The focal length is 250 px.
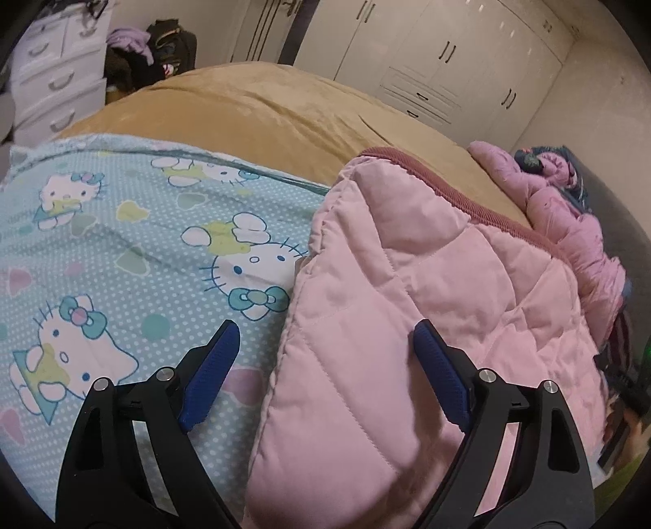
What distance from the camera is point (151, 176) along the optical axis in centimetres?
21.9

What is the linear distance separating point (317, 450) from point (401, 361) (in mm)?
58

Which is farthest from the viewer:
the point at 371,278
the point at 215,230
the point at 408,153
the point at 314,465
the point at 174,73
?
the point at 174,73

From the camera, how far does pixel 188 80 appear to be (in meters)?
0.462

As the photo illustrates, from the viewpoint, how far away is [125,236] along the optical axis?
16.6cm

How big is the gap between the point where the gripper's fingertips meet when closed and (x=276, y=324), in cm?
6.7

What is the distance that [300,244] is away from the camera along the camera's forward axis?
243 millimetres

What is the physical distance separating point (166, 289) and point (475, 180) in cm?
103.9

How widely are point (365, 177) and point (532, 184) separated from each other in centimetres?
128.5

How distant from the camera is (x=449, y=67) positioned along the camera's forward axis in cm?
153.2

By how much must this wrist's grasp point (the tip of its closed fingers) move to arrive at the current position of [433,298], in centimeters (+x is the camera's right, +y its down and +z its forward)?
(6.6, -1.2, 1.0)

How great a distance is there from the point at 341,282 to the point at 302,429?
0.234ft

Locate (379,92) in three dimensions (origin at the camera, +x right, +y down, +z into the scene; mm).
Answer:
(485, -1491, 1849)

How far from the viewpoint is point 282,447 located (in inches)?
2.90

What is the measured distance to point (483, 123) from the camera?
1.850 m

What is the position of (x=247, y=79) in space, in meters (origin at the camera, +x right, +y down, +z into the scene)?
(-0.242, -0.561, 0.604)

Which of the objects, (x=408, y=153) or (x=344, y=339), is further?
(x=408, y=153)

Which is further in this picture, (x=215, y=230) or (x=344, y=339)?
(x=215, y=230)

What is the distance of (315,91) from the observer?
2.550 ft

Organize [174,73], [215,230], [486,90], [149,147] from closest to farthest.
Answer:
1. [215,230]
2. [149,147]
3. [174,73]
4. [486,90]

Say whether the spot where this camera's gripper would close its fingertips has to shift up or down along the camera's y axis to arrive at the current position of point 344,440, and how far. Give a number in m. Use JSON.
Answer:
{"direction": "down", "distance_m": 0.036}

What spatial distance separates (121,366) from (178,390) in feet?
0.347

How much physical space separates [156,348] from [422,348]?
0.532 feet

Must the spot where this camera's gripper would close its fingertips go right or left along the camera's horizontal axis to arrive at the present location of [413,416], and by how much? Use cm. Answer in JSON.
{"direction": "right", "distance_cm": 4.0}

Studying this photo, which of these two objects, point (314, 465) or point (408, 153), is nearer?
point (314, 465)

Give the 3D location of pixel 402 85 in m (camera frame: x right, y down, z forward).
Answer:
(0.685, -1.550, 1.759)

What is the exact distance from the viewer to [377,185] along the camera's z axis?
0.158m
